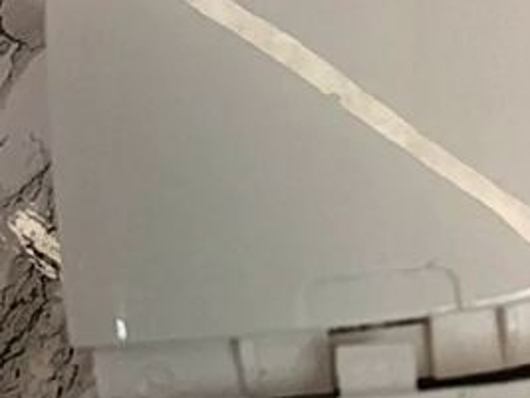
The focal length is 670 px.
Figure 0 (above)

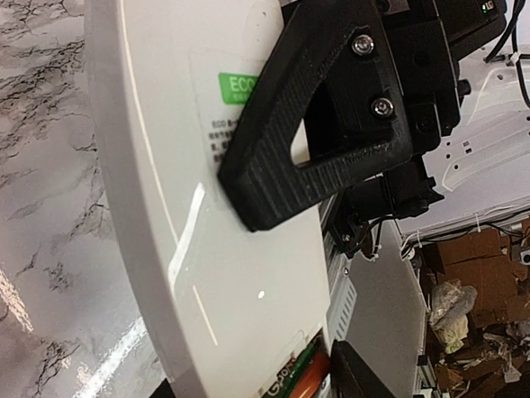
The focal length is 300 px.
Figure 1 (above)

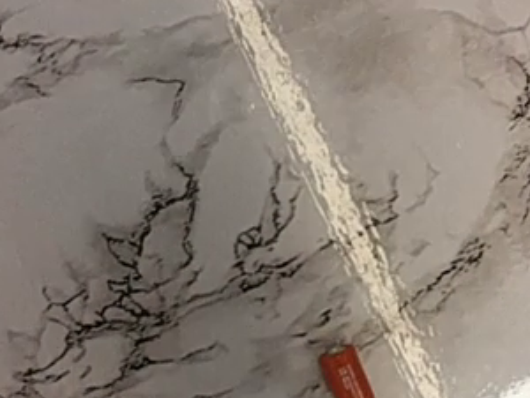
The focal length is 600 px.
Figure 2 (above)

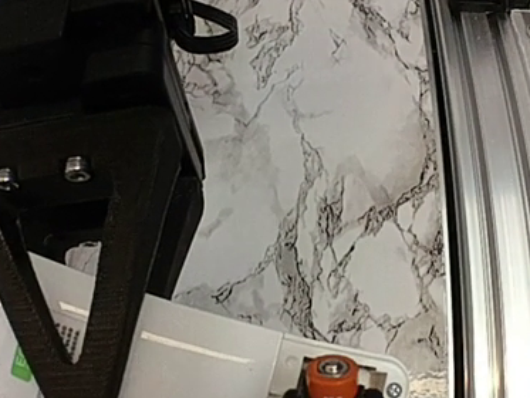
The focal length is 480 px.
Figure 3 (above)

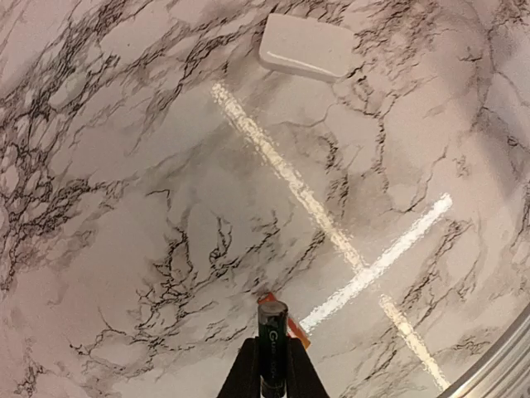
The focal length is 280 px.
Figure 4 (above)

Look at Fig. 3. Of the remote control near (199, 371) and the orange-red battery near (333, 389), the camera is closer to the orange-red battery.
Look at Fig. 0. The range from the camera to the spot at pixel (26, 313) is 17.7 cm.
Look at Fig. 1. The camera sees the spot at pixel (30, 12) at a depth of 15.0 cm.
